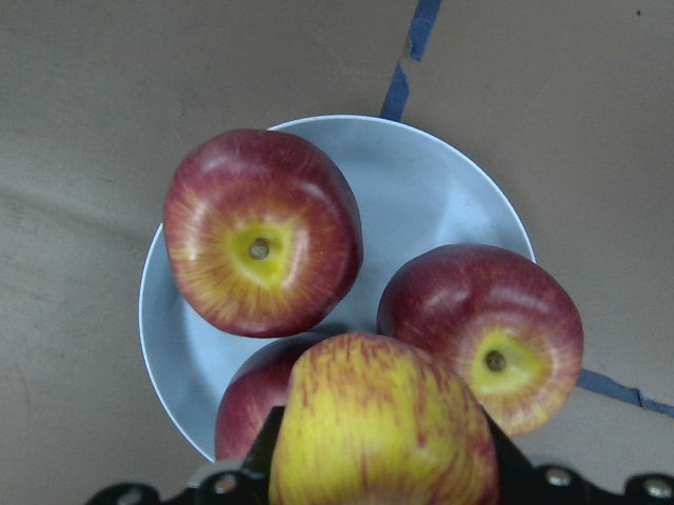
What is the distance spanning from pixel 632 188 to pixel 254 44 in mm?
194

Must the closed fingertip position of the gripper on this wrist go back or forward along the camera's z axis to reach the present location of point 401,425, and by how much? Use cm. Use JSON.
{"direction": "back", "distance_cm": 5.3}

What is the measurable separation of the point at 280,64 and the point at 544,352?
0.167 metres

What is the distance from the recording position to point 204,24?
22.2 centimetres

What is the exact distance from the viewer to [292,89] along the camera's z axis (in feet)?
0.746

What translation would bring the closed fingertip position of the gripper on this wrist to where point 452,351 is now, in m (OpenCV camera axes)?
(0.028, -0.022, 0.014)

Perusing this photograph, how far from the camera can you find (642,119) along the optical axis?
23.5 cm

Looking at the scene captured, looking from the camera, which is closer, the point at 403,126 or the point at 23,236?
the point at 403,126

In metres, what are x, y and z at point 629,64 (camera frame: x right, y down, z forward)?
(0.138, -0.089, 0.231)

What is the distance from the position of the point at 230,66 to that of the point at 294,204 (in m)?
0.098

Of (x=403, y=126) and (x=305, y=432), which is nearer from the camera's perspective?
(x=305, y=432)

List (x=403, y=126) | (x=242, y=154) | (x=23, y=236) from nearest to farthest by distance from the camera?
1. (x=242, y=154)
2. (x=403, y=126)
3. (x=23, y=236)

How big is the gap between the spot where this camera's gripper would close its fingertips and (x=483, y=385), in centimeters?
4.5

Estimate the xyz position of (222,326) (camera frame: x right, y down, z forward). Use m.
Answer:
(-0.041, 0.026, 0.175)

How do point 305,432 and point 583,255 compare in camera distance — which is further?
point 583,255

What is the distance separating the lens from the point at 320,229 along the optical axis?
0.551 ft

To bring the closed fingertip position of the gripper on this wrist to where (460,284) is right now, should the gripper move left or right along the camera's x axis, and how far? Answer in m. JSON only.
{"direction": "right", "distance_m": 0.032}

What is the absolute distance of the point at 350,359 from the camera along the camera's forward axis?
0.123 m

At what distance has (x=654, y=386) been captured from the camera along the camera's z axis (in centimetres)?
25.5

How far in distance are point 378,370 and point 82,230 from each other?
179mm

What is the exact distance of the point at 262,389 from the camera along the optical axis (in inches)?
7.60

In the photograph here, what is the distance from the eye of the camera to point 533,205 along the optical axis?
0.239 metres

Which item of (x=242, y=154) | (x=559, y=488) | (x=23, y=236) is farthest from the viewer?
(x=23, y=236)

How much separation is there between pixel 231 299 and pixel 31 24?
16.4 centimetres

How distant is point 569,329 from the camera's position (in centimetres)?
17.8

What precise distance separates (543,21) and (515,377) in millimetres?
164

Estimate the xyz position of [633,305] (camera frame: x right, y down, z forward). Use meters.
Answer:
(0.149, 0.027, 0.248)
